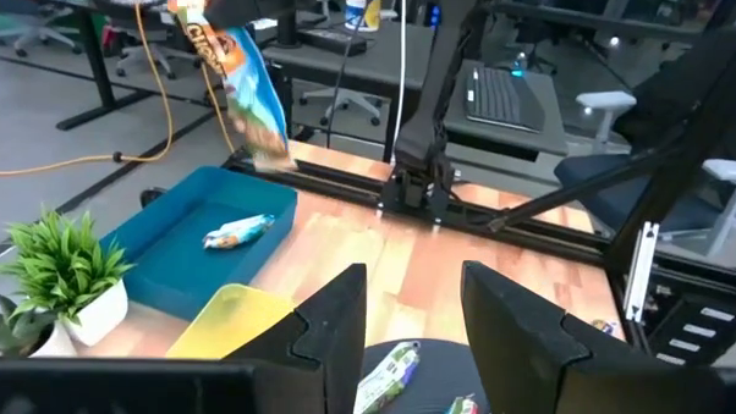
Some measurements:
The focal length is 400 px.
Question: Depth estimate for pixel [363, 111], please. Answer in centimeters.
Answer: 326.5 centimetres

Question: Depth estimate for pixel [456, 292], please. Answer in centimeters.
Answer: 60.4 centimetres

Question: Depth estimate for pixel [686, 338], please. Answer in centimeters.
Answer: 69.4 centimetres

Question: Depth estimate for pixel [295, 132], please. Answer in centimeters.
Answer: 280.5 centimetres

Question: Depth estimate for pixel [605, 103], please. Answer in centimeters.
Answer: 167.7 centimetres

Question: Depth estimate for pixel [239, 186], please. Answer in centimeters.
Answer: 68.5 centimetres

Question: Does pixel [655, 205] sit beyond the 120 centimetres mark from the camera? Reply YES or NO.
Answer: NO

